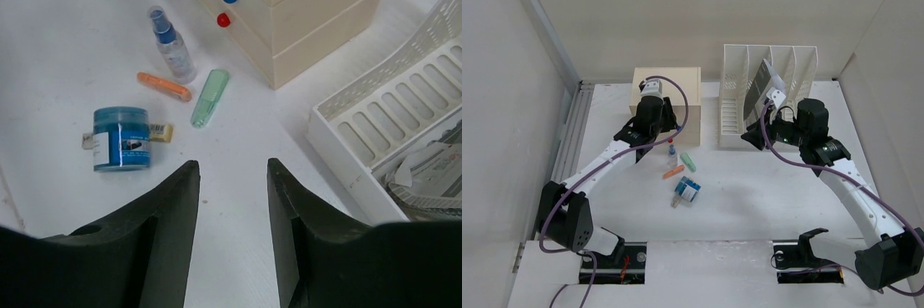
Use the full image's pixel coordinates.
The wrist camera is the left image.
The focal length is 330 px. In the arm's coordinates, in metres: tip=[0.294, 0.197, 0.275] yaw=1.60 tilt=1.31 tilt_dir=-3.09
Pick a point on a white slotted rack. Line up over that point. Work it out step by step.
White slotted rack: pixel (418, 88)
Spot straight below the gripper: (259, 232)
Gap right in the image ≈ 0.210 m
Gap up in the image ≈ 0.171 m
Image right, in the arm's axes = (cos(yaw), sin(yaw)) = (cos(1.60), sin(1.60)) = (-0.029, 1.000)
Image up, in the arm's axes = (-sin(yaw), cos(yaw)) = (-1.000, -0.029)
Move = gap right * image right + gap up * image up = 0.210 * (-0.029, 1.000) + 0.171 * (-1.000, -0.029) = (-0.177, 0.205) m
New position = tip + move = (0.294, 0.197) + (-0.177, 0.205) = (0.117, 0.402) m
Length of the move = sqrt((-0.177)^2 + 0.205^2) = 0.271 m
Lined up before moving (within 0.02 m)? 0.271 >= 0.02, so no
